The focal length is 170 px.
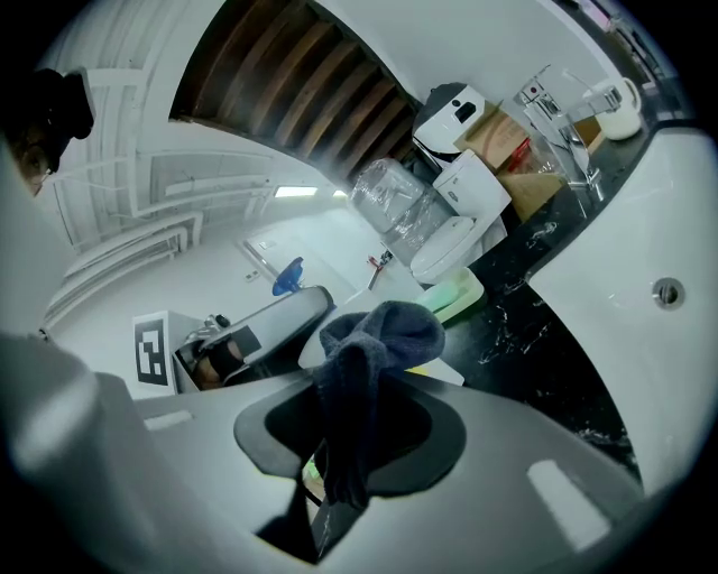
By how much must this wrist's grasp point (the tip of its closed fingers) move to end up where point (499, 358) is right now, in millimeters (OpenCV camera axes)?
(150, 23, 23)

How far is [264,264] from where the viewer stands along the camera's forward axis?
2064 mm

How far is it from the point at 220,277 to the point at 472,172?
91.42 inches

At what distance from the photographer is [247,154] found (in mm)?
1392

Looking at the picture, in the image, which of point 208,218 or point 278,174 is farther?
point 278,174

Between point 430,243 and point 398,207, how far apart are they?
13.89 inches

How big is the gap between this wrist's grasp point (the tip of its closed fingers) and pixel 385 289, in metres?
3.503

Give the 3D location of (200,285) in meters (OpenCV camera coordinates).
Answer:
(-1.610, 0.036, 1.402)

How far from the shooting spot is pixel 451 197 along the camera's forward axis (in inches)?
32.48

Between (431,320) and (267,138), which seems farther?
(267,138)

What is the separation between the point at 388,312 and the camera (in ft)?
0.335

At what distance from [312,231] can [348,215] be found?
6.337ft

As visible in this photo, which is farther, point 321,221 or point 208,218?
point 321,221

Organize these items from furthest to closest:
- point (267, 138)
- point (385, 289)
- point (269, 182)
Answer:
point (385, 289)
point (269, 182)
point (267, 138)

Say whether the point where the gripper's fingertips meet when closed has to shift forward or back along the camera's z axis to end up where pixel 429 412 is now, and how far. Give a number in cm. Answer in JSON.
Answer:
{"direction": "back", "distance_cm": 5.3}

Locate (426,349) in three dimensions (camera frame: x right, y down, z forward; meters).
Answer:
(0.048, 0.045, 0.104)

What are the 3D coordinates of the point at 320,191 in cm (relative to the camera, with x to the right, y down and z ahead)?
(-80.2, -208.2, 357.9)

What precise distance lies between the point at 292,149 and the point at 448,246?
167.9 centimetres

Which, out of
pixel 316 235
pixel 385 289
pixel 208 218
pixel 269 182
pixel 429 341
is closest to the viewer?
pixel 429 341

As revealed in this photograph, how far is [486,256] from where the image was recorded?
261 millimetres

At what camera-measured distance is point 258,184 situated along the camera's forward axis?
6.488ft

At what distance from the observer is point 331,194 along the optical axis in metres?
4.141

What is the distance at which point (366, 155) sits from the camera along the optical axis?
1763mm

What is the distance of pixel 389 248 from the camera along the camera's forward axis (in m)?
1.319

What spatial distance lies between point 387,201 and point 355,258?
8.194ft

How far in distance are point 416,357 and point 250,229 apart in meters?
2.817

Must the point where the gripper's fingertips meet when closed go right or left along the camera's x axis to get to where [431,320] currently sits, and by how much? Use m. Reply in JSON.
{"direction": "right", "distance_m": 0.058}
